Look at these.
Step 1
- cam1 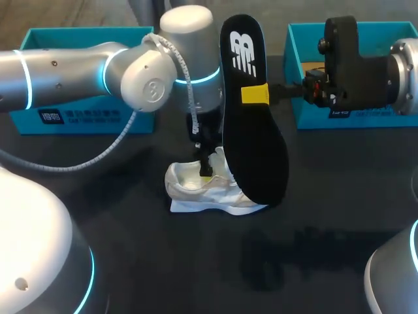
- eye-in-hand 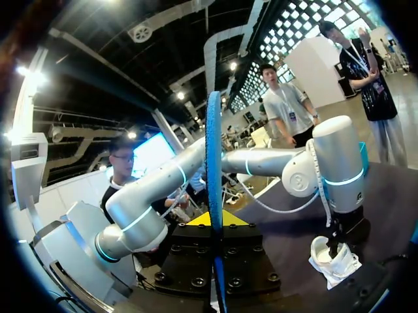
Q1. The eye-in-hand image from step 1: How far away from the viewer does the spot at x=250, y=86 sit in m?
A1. Maybe 6.677 m.

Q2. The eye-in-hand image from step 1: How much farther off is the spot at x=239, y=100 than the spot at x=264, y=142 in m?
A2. 4.180 m more distance.

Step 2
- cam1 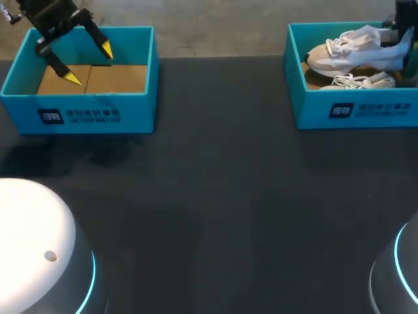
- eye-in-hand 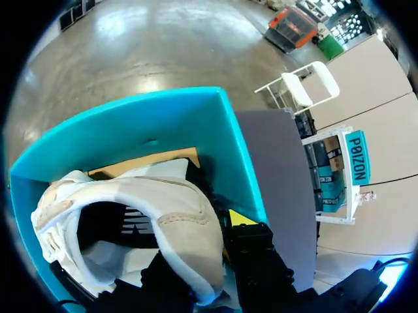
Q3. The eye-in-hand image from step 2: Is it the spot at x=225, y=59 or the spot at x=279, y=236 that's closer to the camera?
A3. The spot at x=279, y=236 is closer to the camera.

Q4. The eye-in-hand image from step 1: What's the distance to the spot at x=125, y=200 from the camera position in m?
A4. It's roughly 0.284 m from the lens.

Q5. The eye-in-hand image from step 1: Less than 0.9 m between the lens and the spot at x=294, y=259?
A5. Yep

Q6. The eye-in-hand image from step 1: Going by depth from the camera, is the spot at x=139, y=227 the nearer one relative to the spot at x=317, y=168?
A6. Nope

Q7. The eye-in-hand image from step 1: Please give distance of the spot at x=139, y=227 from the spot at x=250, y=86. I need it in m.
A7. My estimate is 7.938 m.

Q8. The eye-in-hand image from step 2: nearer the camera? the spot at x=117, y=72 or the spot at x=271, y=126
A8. The spot at x=271, y=126 is in front.

